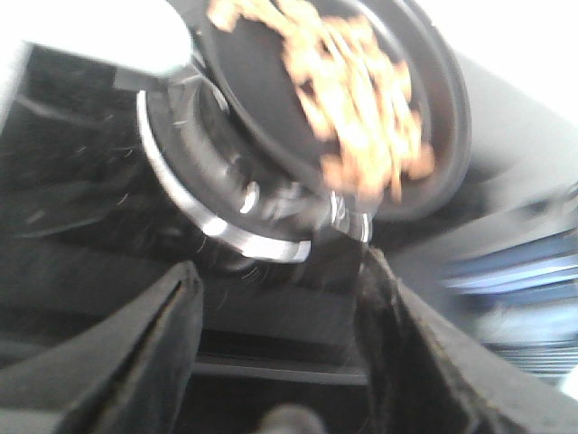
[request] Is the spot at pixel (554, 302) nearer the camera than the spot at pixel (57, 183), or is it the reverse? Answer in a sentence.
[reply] Checking the spot at pixel (554, 302) against the spot at pixel (57, 183), the one with less depth is the spot at pixel (57, 183).
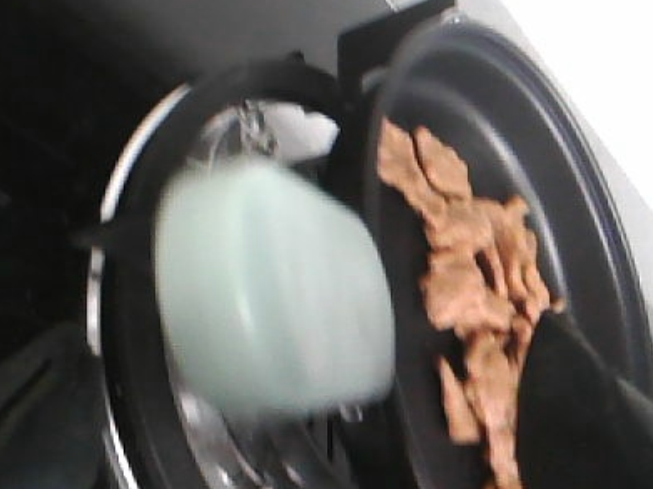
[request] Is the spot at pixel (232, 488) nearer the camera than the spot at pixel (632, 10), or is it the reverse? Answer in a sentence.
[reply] Checking the spot at pixel (232, 488) against the spot at pixel (632, 10), the one with less depth is the spot at pixel (232, 488).
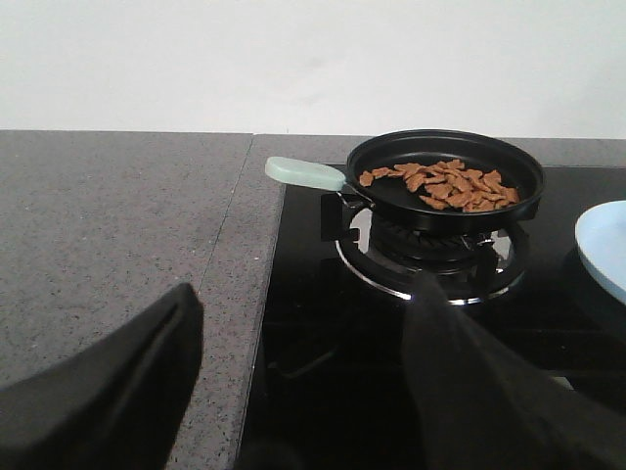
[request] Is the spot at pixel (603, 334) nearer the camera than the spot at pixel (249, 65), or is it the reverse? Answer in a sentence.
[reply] Checking the spot at pixel (603, 334) against the spot at pixel (249, 65), the one with less depth is the spot at pixel (603, 334).
